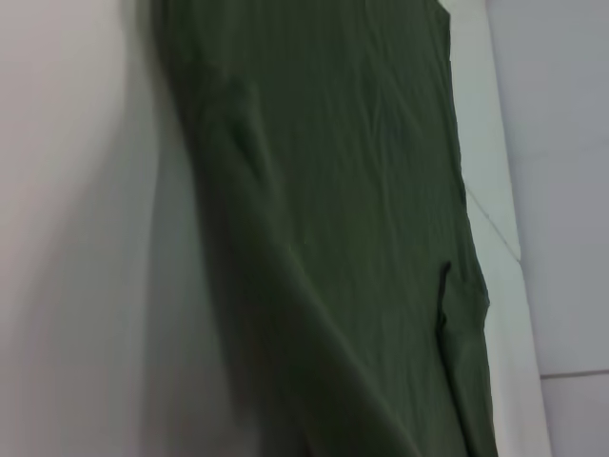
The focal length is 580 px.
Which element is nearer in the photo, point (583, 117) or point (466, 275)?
point (466, 275)

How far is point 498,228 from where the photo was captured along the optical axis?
88.1cm

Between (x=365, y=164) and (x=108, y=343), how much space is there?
0.29m

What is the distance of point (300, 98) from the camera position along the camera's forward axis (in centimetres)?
36.8

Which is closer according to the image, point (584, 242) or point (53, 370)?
point (53, 370)

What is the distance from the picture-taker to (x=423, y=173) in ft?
1.90

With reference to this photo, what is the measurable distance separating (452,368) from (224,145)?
1.156 ft

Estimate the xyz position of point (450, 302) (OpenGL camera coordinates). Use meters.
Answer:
(0.148, -0.068, -0.563)

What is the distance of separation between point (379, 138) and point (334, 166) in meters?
0.10

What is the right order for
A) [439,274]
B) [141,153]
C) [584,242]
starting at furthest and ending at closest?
[584,242] → [439,274] → [141,153]

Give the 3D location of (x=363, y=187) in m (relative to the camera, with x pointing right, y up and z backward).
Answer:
(0.049, 0.034, -0.432)

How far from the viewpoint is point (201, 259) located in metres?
0.25

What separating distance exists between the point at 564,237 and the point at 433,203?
20.27 inches

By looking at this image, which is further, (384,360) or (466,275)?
(466,275)

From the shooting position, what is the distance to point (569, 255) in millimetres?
980

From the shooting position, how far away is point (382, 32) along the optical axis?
54.4 centimetres

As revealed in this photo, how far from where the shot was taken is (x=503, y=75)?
1.15 metres

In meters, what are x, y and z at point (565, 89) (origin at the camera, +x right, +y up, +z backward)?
(0.492, 0.262, -1.077)

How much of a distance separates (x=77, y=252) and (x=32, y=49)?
0.07 metres

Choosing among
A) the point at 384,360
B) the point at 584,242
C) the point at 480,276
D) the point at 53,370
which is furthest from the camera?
the point at 584,242

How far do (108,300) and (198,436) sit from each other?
6.8 cm

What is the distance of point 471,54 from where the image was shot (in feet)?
3.15

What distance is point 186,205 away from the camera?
0.25m
